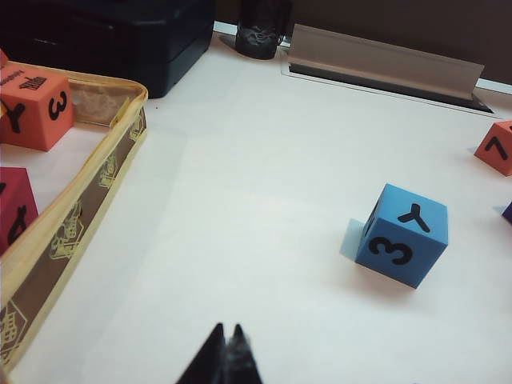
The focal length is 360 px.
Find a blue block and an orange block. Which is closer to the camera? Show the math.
Blue block: pixel (404, 238), depth ≈ 26.3 cm
Orange block: pixel (36, 119), depth ≈ 30.4 cm
Comparison: 26.3 < 30.4
Answer: blue block
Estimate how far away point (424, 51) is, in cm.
71.1
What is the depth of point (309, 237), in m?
0.306
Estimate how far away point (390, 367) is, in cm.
22.8
